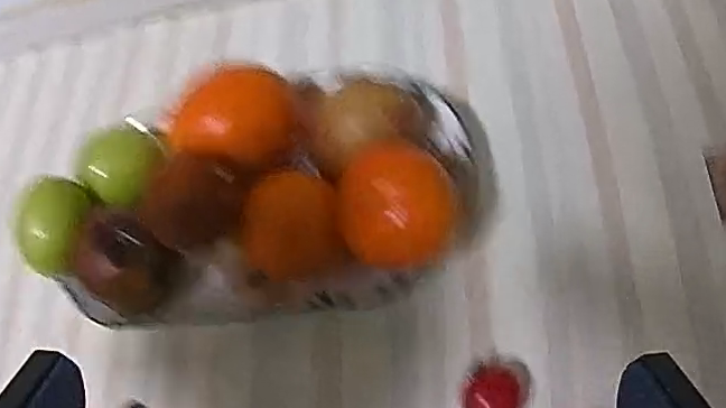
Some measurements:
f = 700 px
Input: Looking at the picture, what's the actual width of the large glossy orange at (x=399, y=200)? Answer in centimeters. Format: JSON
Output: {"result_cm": 6.1}
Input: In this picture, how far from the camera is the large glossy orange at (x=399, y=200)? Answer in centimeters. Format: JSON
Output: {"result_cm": 33.8}
